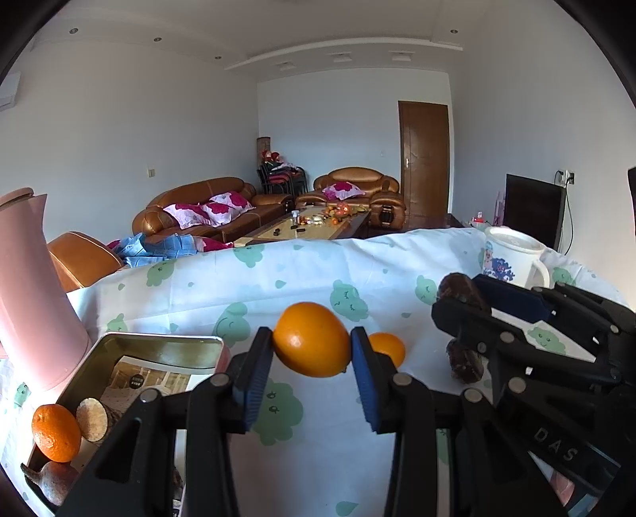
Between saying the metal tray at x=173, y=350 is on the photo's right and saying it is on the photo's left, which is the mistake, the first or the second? the first
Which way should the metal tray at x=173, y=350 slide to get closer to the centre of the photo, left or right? right
